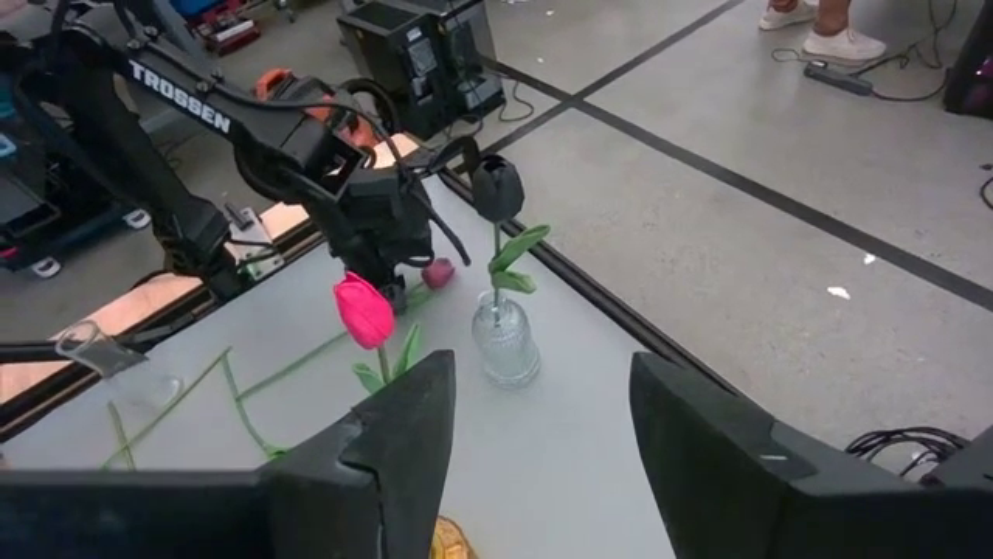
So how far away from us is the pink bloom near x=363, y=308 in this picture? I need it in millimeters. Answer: 278 mm or so.
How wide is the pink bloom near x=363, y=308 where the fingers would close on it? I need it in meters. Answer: Maybe 0.026 m.
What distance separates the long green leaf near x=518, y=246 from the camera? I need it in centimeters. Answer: Approximately 38.1 cm.
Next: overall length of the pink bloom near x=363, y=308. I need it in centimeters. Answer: Probably 4.1 cm.
